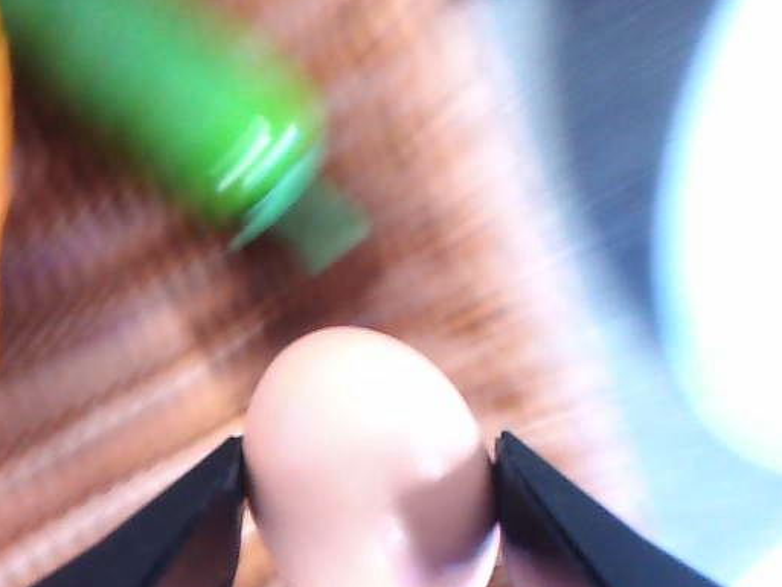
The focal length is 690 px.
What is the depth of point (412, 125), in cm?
14.5
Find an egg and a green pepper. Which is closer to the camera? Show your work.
Egg: at (369, 473), depth ≈ 10.6 cm
Green pepper: at (217, 115), depth ≈ 13.7 cm
Compare the depths: 10.6 < 13.7
Closer to the camera: egg
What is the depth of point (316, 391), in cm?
11.3
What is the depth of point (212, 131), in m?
0.137
